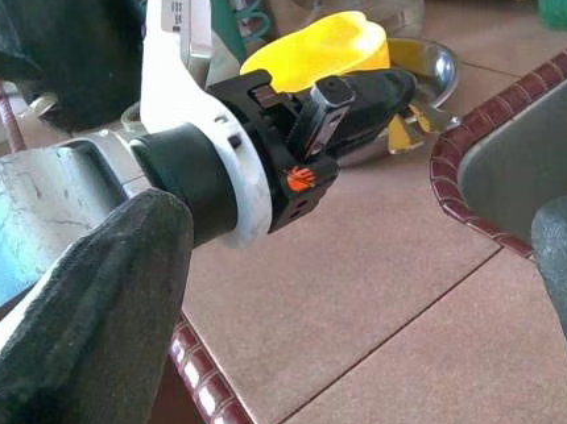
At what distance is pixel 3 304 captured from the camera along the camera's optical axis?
0.162 m

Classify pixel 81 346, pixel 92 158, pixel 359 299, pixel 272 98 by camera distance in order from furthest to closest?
pixel 359 299, pixel 272 98, pixel 92 158, pixel 81 346

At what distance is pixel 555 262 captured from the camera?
0.284 ft

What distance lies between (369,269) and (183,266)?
0.179 meters

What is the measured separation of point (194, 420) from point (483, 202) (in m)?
0.222

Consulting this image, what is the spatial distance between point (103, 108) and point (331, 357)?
1.252 ft

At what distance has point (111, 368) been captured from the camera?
0.068 metres

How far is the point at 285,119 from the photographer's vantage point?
0.206 meters

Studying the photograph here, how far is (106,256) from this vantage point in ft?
0.244

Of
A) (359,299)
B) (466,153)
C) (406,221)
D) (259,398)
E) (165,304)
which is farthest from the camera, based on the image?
(466,153)

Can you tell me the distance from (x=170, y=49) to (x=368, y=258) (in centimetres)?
14.1

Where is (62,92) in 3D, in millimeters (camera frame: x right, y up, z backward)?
(-207, 113, -501)

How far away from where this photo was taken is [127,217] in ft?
0.280

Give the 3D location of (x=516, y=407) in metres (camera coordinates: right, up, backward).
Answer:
(0.085, -0.071, -0.189)

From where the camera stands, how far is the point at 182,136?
7.67 inches

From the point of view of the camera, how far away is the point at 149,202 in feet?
0.305

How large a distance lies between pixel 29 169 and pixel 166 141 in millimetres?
45

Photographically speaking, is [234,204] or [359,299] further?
[359,299]

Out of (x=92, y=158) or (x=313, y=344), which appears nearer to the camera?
(x=92, y=158)

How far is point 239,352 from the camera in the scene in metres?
0.254

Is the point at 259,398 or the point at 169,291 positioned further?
the point at 259,398

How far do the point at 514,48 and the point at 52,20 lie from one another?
39.8 centimetres

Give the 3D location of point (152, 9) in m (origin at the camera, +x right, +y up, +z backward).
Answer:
(-0.054, 0.084, -0.216)
